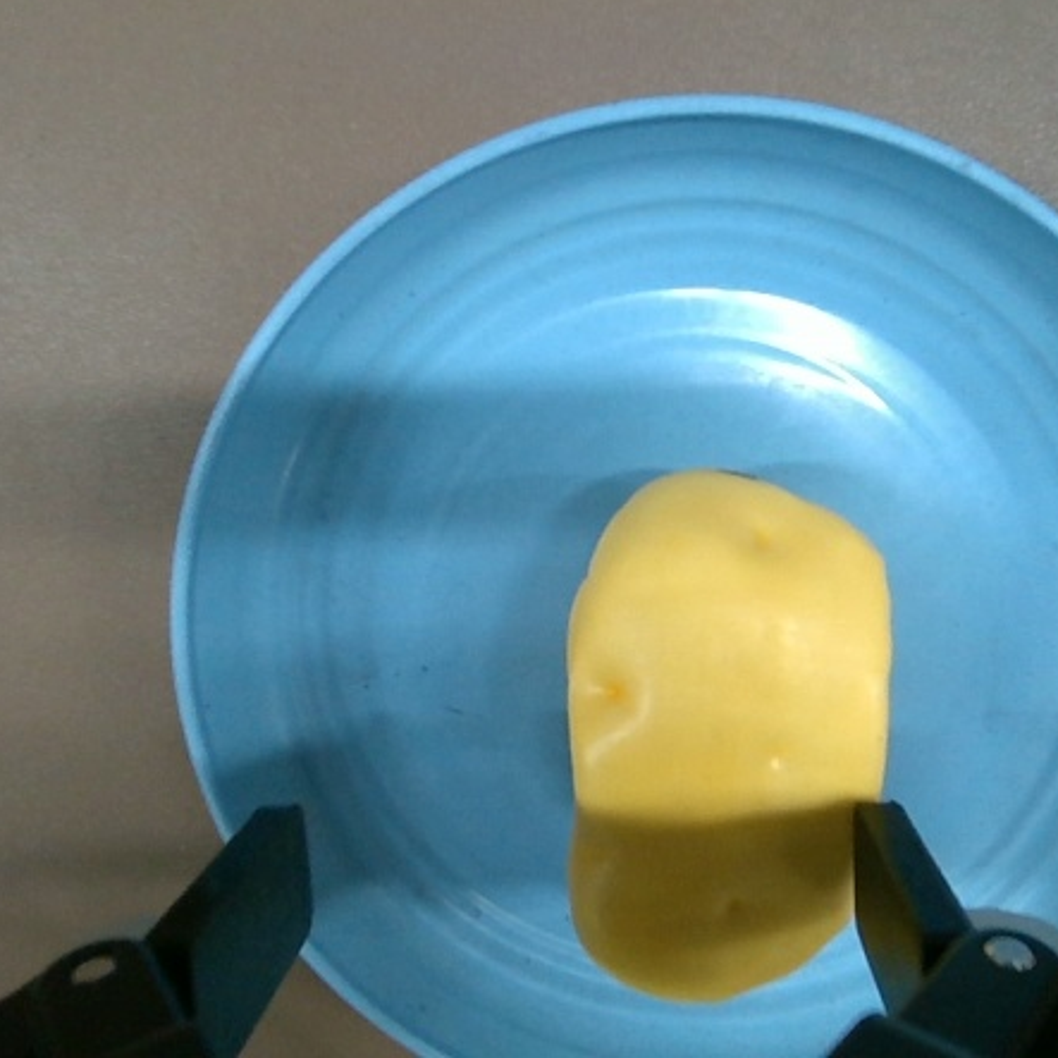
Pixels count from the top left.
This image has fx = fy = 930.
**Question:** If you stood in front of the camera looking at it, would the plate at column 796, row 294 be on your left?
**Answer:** yes

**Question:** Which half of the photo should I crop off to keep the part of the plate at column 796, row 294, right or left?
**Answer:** left

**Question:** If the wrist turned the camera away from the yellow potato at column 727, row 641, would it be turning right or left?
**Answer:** left

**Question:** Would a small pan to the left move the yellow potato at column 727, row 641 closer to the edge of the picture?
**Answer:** yes

